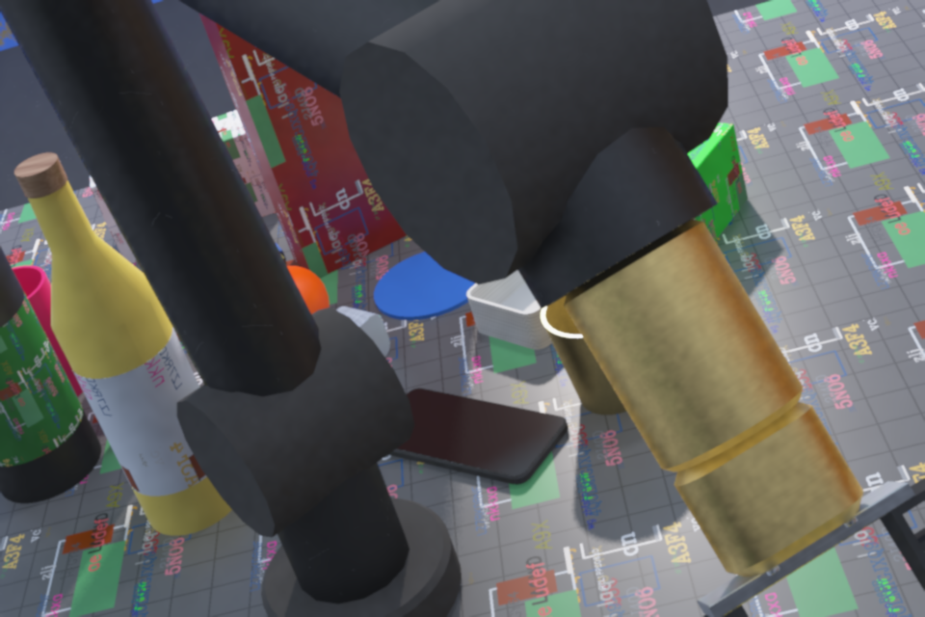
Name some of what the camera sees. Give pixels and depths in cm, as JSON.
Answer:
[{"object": "coaster", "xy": [420, 289], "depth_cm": 134.6}]

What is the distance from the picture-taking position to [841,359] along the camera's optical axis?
1.124 meters

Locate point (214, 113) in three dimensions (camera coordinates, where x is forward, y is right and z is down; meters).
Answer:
(3.385, -0.540, -0.424)

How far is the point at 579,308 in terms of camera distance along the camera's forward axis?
57.3 cm

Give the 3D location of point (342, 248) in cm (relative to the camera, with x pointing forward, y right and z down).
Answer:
(141.2, -10.9, -5.5)

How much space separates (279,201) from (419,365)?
0.747 ft

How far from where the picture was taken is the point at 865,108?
1.406 metres

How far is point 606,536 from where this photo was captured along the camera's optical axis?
1.037m

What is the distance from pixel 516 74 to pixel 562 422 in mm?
626

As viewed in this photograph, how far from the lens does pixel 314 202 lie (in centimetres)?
138.0

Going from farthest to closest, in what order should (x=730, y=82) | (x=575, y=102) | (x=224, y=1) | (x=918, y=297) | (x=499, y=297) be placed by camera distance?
(x=730, y=82) > (x=499, y=297) > (x=918, y=297) > (x=224, y=1) > (x=575, y=102)

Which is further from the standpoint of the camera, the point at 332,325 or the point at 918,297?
the point at 918,297

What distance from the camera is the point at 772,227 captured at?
128.9 centimetres

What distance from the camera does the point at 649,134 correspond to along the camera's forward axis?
0.562m

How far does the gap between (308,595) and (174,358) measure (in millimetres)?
204

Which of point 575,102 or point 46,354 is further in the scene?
point 46,354

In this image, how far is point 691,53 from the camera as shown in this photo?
1.856 feet

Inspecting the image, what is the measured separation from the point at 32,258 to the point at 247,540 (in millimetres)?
591
